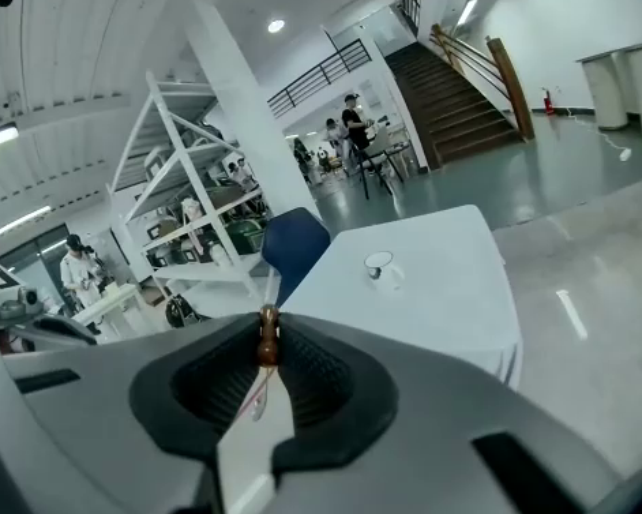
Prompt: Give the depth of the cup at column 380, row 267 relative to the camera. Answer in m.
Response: 0.538m

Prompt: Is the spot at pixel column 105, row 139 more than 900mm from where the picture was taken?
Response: yes

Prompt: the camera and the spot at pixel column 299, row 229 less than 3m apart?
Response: yes

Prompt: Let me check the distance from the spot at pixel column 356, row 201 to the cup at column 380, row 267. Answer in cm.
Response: 253.6cm

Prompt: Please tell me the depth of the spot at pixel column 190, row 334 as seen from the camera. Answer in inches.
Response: 3.3in

